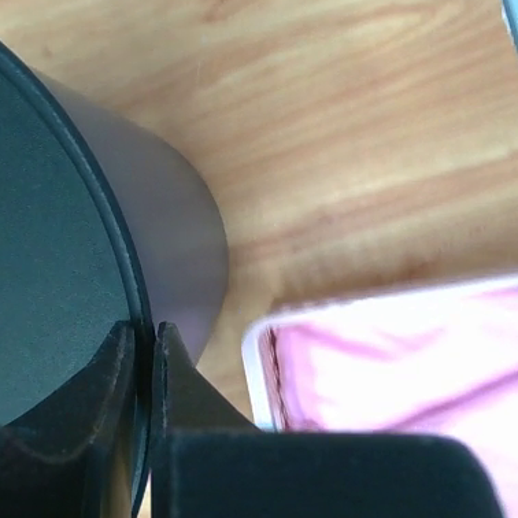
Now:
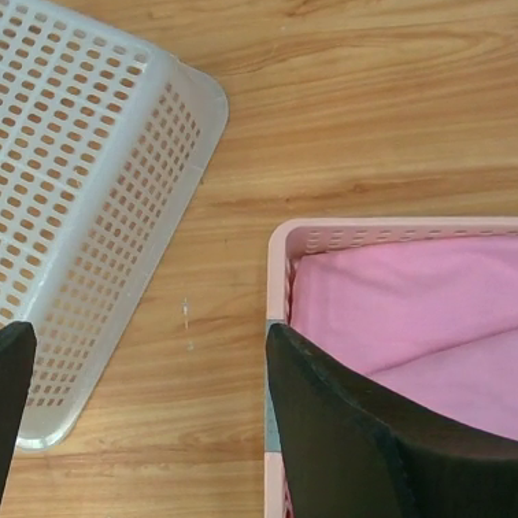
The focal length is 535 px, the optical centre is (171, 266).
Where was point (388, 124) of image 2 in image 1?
[345, 137]
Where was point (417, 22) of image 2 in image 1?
[359, 0]
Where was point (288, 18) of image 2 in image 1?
[206, 24]
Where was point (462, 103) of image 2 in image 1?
[425, 95]
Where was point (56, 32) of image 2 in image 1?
out of view
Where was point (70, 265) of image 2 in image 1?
hidden
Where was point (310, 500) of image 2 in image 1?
on the gripper
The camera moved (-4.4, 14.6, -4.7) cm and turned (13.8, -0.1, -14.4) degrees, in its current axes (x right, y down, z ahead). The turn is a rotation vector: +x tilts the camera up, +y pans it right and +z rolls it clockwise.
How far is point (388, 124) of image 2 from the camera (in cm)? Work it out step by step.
Same point in image 1: (345, 137)
Lens distortion: small
With the camera's turn undone = (345, 137) rotated by (-13.8, 0.1, 14.4) degrees = (353, 313)
Shift in y = 313 − 124 = 189 px
Pixels from centre = 313 − 266 = 47 px
Depth = (focal length × move down − pixels from centre × move ahead) / shift = (535 × 14.6 − 47 × (-4.7)) / 189 = (7811 − (-220.9)) / 189 = 8031.9 / 189 = 42.5 cm
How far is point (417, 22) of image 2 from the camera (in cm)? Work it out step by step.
Same point in image 1: (359, 0)
Lens distortion: small
With the camera's turn undone = (359, 0) rotated by (-13.8, 0.1, 14.4) degrees = (387, 194)
Shift in y = 194 − 22 = 172 px
Pixels from centre = 194 − 266 = -72 px
Depth = (focal length × move down − pixels from centre × move ahead) / shift = (535 × 14.6 − (-72) × (-4.7)) / 172 = (7811 − 338.4) / 172 = 7472.6 / 172 = 43.4 cm
